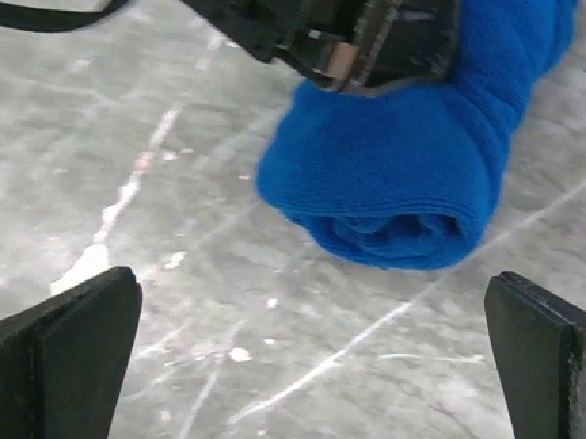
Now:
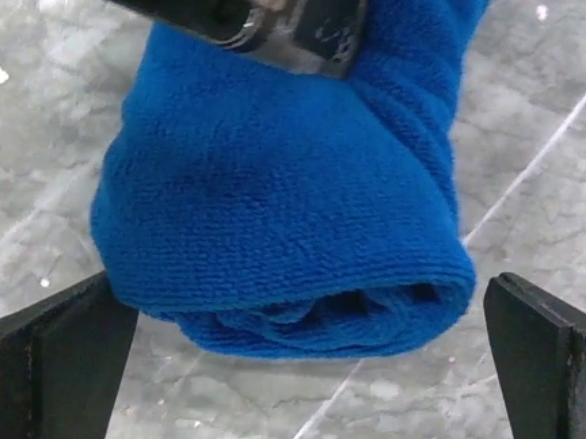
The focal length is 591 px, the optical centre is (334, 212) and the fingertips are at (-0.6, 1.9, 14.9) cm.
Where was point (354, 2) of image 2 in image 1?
[444, 37]
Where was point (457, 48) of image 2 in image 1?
[527, 70]
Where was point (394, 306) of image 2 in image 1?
[433, 230]
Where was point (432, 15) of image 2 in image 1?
[506, 46]
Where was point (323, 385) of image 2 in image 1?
[405, 291]
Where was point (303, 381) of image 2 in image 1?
[392, 285]
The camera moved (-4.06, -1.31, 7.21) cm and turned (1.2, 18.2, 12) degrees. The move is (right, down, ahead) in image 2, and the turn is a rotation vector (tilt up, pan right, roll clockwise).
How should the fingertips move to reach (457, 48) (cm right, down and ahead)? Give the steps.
Match in image 1: (527, 70)
Lens distortion: small
Without the rotation = (527, 70) rotated by (-1.2, -18.2, -12) degrees = (303, 73)
Shift in x = 303 - 457 = -154 px
Pixels from centre = 303 - 334 = -31 px
Depth = (focal length * move right - pixels from centre * move ahead) / shift = (591 * (-4.06) - (-31) * 7.21) / (-154) = (-2399.46 - (-223.51)) / (-154) = -2175.95 / (-154) = 14.1 cm
Right of the camera = (x - centre x) * depth / focal length = (457 - 334) * 14.1 / 591 = 2.9 cm
Down from the camera = (y - centre y) * depth / focal length = (48 - 212) * 14.1 / 591 = -3.9 cm
Offset = (right, down, depth) - fingertips = (2.9, -3.9, 14.1) - (-0.6, 1.9, 14.9) = (3.5, -5.8, -0.8) cm
Would closing now pinch that exact spot? no
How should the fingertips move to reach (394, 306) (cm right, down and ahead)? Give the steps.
Match in image 1: (433, 230)
Lens distortion: small
Without the rotation = (433, 230) rotated by (-1.2, -18.2, -12) degrees = (248, 241)
Shift in x = 248 - 394 = -146 px
Pixels from centre = 248 - 334 = -86 px
Depth = (focal length * move right - pixels from centre * move ahead) / shift = (591 * (-4.06) - (-86) * 7.21) / (-146) = (-2399.46 - (-620.06)) / (-146) = -1779.4 / (-146) = 12.2 cm
Right of the camera = (x - centre x) * depth / focal length = (394 - 334) * 12.2 / 591 = 1.2 cm
Down from the camera = (y - centre y) * depth / focal length = (306 - 212) * 12.2 / 591 = 1.9 cm
Offset = (right, down, depth) - fingertips = (1.2, 1.9, 12.2) - (-0.6, 1.9, 14.9) = (1.8, 0.0, -2.7) cm
Would closing now pinch that exact spot? no
